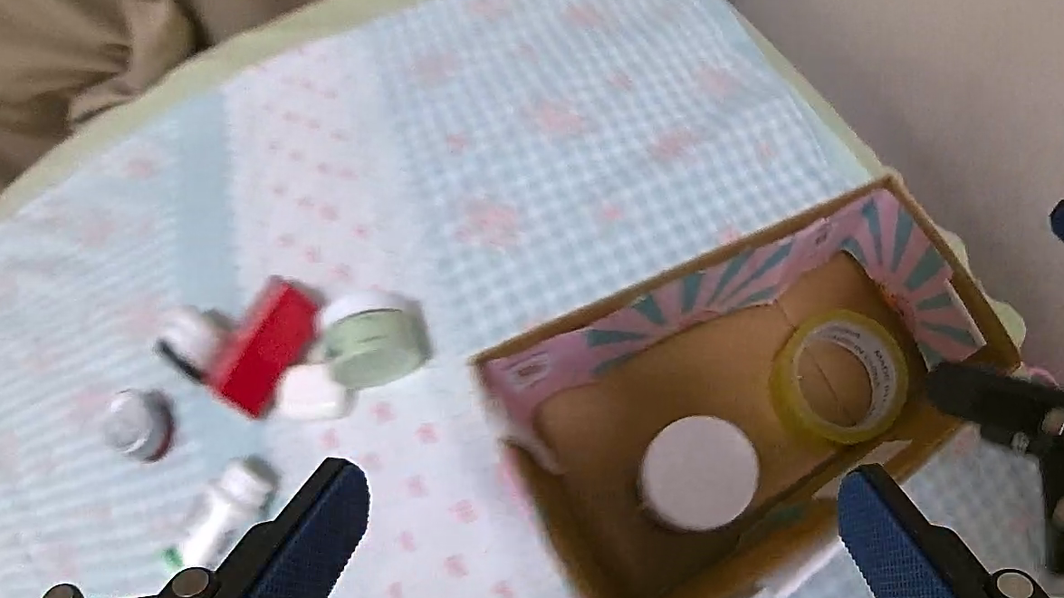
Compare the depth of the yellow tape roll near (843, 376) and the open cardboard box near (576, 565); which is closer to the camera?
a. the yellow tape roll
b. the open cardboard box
b
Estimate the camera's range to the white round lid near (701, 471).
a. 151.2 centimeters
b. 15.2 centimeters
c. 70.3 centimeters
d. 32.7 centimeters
d
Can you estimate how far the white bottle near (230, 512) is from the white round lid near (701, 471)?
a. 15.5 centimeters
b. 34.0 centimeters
b
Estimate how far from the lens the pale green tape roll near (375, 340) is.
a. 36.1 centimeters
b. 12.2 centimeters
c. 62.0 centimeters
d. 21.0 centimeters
a
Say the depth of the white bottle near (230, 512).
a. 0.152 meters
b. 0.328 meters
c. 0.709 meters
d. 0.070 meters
b
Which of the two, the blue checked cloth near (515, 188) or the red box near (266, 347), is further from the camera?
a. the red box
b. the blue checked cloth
b
